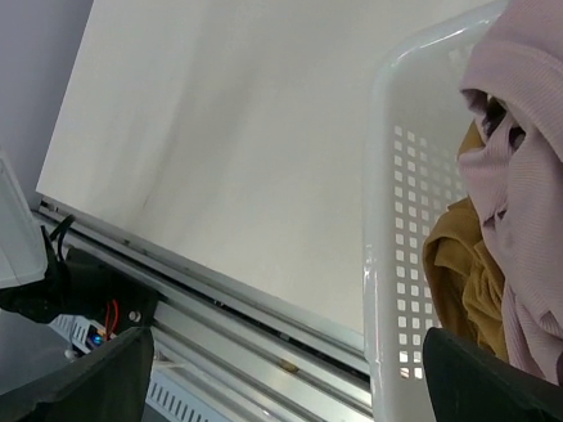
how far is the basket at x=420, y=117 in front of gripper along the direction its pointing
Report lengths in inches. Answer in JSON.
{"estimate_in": 8.3}
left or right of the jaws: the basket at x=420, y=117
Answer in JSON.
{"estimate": "right"}
